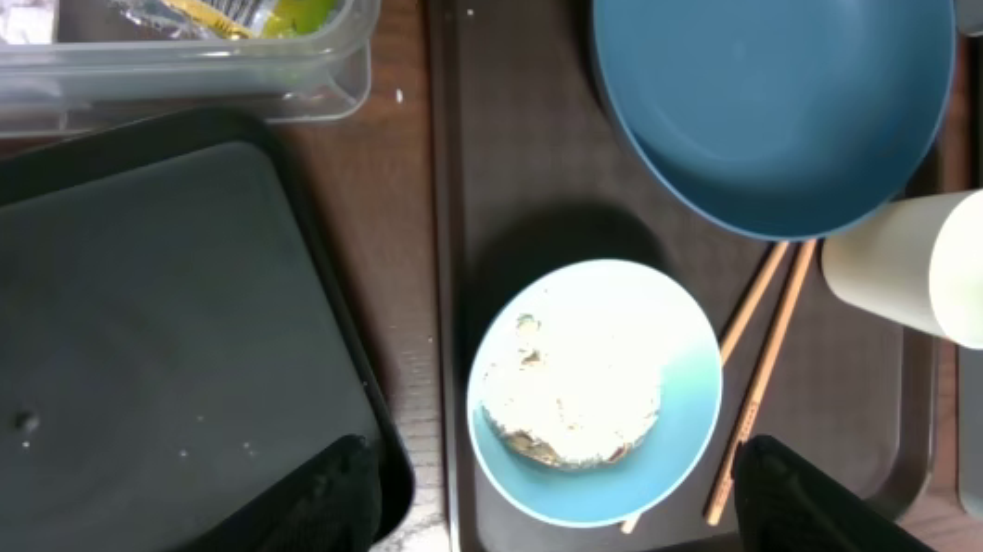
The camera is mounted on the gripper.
To move the black tray seen at 204,152 toward the frame edge it is already nearest, should the wrist yaw left or right?
[A] right
[B] left
[A] right
When laying out callouts, which side of the white cup, left or right, is farther from the gripper?
[A] right
[B] left
[A] right
To set a cup down as far from the white cup as possible, which side of the image should it go on, left or right?
[A] left
[B] right
[A] left
